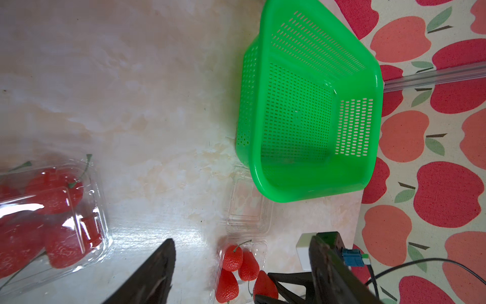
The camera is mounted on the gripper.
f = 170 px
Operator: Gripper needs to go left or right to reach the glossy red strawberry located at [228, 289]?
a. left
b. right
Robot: a
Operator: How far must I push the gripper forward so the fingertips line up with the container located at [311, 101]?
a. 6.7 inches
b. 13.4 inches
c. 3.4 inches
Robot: b
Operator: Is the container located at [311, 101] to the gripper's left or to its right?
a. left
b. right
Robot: b
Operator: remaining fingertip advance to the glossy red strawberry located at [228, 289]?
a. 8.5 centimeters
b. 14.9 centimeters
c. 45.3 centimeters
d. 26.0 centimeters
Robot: a
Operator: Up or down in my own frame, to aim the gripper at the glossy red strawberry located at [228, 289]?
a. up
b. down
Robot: b
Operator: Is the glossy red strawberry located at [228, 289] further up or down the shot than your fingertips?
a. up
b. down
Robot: b
